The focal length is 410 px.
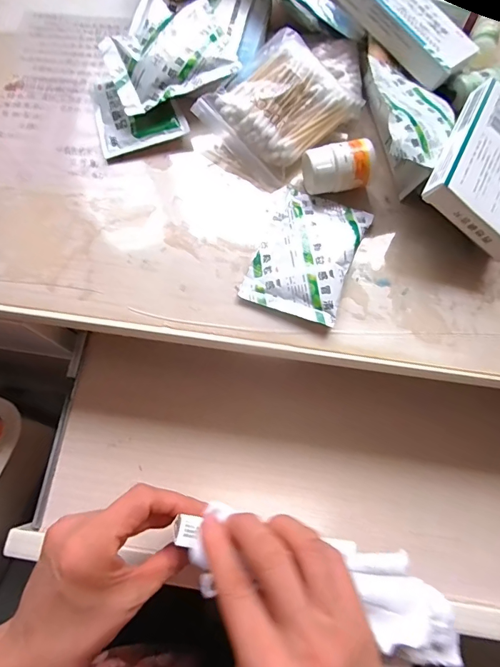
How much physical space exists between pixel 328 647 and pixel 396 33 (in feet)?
1.262

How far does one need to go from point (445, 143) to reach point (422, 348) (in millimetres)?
141

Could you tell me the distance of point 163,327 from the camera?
0.290m

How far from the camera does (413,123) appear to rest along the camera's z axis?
27.4cm

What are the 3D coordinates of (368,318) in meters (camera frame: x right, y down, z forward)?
(0.082, -0.010, 0.287)

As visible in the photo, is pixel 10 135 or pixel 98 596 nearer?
pixel 98 596

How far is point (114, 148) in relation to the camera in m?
0.331

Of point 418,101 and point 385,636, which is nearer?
point 385,636

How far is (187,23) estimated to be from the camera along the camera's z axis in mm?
329

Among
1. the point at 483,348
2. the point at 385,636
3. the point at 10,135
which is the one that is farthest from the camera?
the point at 10,135

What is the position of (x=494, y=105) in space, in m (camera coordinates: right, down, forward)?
(0.165, -0.154, 0.278)

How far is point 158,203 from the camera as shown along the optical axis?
32.1 centimetres

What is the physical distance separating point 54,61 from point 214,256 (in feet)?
0.800

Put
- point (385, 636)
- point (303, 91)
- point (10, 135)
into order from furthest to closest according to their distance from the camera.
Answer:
1. point (10, 135)
2. point (303, 91)
3. point (385, 636)

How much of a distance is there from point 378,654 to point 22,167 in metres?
0.410

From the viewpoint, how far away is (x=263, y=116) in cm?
30.5

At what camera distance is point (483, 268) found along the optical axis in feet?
0.973

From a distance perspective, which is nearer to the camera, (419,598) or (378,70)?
(419,598)

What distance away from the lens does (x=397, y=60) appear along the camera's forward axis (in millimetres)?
312

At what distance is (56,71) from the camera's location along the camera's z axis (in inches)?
14.30

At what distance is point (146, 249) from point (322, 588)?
24.3 cm

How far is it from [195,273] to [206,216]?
4.7 centimetres

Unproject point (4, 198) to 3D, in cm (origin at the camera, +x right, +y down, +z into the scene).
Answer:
(-19.5, -10.7, 32.8)
